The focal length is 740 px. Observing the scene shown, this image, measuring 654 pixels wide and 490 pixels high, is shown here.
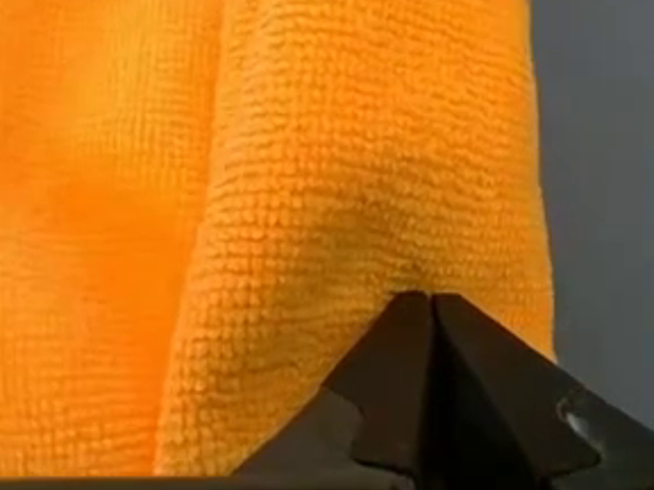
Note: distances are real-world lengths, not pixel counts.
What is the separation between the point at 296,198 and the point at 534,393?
46mm

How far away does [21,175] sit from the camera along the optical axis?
0.13 m

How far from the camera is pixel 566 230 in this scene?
0.15 metres

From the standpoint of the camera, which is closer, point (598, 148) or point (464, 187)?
point (464, 187)

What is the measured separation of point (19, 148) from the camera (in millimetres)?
134

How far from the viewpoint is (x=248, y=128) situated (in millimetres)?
110

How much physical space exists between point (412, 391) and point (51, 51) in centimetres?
10.5

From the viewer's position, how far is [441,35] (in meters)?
0.12

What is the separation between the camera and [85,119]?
5.48 inches

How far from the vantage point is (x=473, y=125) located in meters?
0.12

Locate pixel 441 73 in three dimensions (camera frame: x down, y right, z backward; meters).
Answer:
(-0.027, 0.018, -0.115)

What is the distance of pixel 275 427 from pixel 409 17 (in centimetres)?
6.6

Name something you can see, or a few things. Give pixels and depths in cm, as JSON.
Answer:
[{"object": "roll", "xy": [387, 105], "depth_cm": 11.0}]

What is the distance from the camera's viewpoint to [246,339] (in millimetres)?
105

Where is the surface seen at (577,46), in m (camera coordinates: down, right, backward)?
(-0.045, 0.057, -0.162)

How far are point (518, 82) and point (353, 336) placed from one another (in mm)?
51

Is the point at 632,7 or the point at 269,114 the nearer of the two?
the point at 269,114
